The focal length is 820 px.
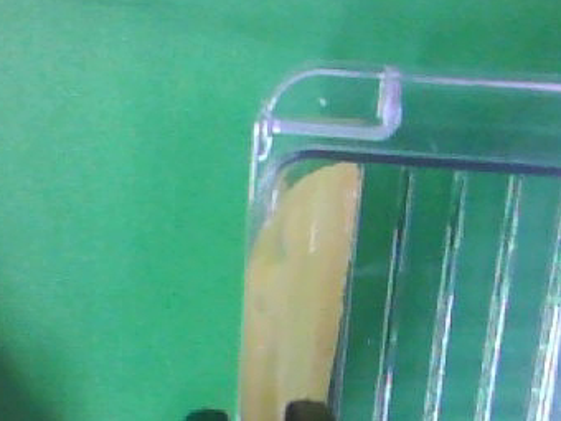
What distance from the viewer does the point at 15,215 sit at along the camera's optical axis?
191 millimetres

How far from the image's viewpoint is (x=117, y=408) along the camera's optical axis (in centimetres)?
19.6

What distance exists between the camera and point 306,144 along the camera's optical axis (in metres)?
0.179

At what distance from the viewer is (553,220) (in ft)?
0.595

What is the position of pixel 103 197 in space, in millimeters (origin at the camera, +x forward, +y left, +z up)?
(189, 41, 3)

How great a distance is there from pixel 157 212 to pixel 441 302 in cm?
6.7

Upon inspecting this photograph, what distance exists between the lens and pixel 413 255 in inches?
7.25

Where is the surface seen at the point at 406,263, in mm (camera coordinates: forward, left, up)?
(185, -28, -12)

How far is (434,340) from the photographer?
0.188m

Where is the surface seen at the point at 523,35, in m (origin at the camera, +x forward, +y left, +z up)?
(0.175, -0.050, 0.036)

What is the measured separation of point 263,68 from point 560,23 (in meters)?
0.061

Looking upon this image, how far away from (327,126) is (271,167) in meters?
0.015

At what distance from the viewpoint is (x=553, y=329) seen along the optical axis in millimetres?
186

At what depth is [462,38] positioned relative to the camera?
0.575ft

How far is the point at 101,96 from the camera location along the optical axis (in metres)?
0.185

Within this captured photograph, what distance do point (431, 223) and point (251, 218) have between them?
3.9 centimetres

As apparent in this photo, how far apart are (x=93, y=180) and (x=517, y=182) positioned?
9.4 cm

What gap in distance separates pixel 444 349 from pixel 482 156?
0.044 meters
